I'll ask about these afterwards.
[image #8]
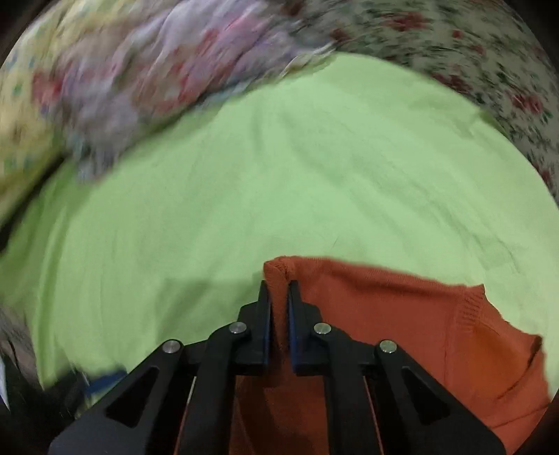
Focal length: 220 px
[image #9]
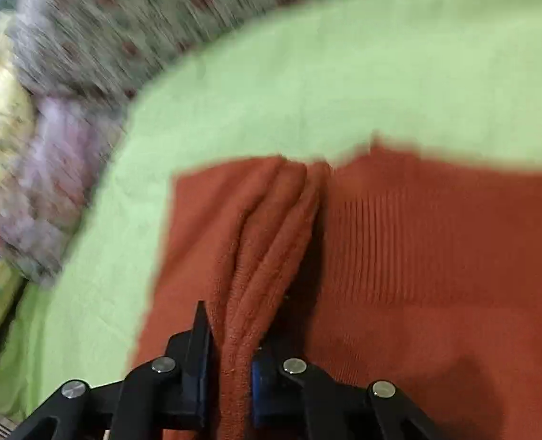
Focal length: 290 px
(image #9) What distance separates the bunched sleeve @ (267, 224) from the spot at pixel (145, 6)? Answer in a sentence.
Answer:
The actual distance between the bunched sleeve @ (267, 224) and the spot at pixel (145, 6) is close to 33.6 cm.
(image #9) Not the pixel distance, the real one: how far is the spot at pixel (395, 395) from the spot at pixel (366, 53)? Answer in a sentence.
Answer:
Going straight from the spot at pixel (395, 395) to the spot at pixel (366, 53) covers 21.1 cm.
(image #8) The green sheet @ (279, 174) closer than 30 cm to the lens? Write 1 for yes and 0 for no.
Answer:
1
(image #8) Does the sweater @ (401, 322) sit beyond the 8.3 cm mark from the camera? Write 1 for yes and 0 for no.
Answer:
1
